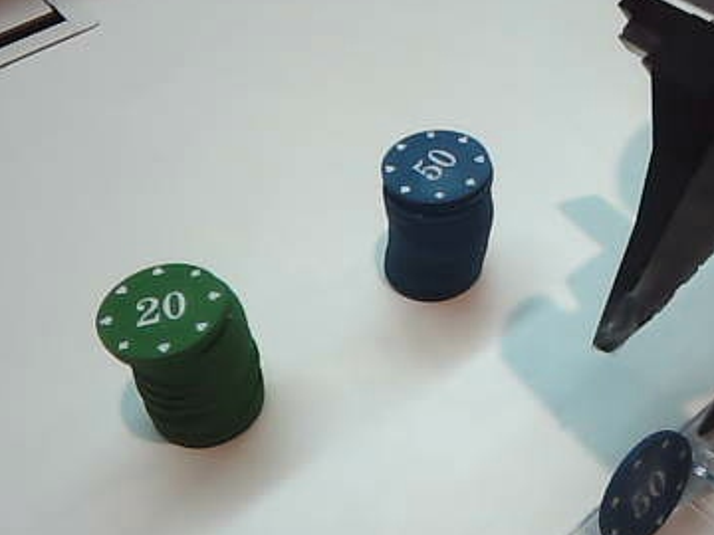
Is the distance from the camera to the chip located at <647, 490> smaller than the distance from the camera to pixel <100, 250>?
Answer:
yes
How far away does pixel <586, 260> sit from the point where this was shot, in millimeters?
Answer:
341
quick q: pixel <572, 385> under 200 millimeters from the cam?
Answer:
no
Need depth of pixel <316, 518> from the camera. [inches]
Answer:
11.0
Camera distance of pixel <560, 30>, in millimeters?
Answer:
448
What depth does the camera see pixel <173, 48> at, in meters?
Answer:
0.470
